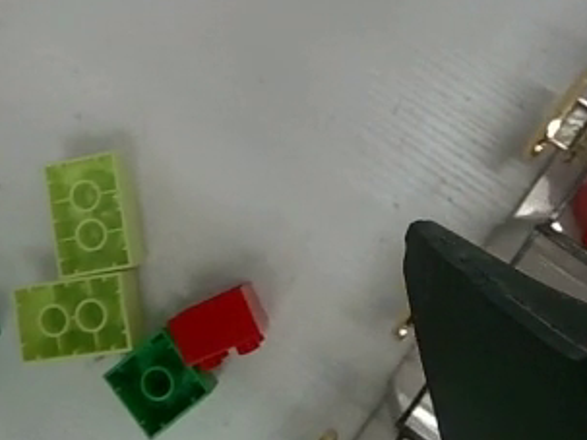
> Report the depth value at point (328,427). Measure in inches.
12.6 inches
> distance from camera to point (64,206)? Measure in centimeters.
30.8 centimeters
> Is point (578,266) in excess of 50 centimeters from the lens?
Nope
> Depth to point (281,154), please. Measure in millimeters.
321 millimeters
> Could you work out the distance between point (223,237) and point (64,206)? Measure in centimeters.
6.7 centimeters
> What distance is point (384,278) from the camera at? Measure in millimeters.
319 millimeters
